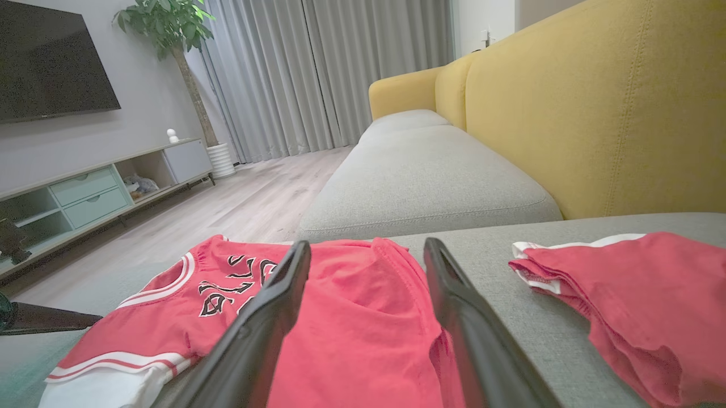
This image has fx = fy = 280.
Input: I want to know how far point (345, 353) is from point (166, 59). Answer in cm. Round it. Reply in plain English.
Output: Point (345, 353) and point (166, 59) sit about 378cm from each other.
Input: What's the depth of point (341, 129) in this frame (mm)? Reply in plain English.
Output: From the lens, point (341, 129) is about 3571mm away.
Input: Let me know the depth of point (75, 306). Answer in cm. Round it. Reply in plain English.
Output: In this image, the depth of point (75, 306) is roughly 41cm.
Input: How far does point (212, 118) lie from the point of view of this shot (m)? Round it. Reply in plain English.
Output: Point (212, 118) sits 3.40m from the camera.
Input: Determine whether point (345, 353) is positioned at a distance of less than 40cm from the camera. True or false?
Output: true
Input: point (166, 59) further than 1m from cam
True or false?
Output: true
